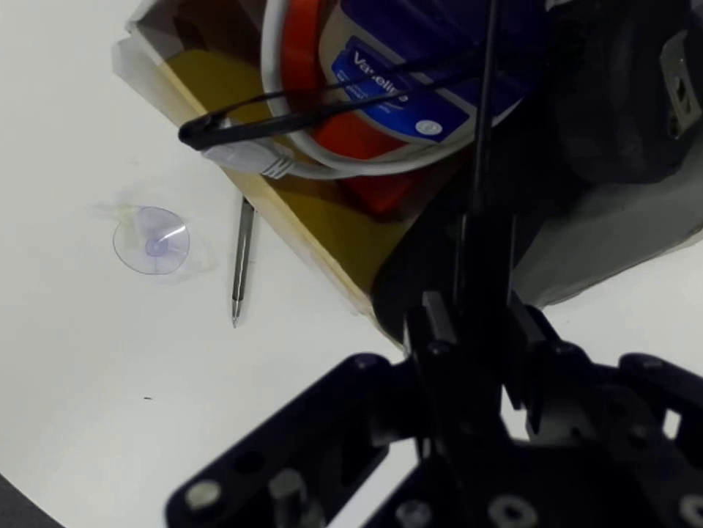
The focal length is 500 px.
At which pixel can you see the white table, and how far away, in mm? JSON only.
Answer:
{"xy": [57, 345], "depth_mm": 420}

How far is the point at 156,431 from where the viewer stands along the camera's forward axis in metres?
0.47

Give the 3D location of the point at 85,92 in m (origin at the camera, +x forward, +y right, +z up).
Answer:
(0.291, -0.151, 0.097)

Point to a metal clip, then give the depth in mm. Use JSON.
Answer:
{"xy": [683, 83], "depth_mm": 168}

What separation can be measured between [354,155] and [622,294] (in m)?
0.21

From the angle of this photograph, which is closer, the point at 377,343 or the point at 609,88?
the point at 609,88

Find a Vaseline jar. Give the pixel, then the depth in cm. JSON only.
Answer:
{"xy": [423, 40], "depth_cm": 15.2}

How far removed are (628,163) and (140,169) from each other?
0.883ft

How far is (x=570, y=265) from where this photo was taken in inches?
8.62

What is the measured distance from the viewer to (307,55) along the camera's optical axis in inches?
7.85

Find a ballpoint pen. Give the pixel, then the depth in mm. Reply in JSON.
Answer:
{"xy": [244, 253], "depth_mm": 337}

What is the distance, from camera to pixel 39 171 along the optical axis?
1.067 feet

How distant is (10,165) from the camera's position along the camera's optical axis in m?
0.33

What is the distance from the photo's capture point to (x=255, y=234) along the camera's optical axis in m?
0.33

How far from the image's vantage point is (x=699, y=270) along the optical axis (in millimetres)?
301

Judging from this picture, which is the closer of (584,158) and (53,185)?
(584,158)

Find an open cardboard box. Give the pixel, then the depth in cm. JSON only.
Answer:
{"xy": [613, 242], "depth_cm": 21.2}

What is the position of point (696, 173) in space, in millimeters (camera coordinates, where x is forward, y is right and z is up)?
(205, 145, 38)

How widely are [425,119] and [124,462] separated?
0.48 meters

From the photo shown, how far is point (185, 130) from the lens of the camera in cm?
16.2

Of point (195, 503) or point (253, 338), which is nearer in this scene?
point (195, 503)

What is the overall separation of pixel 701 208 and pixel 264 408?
35.1 centimetres

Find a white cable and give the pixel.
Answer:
(354, 169)
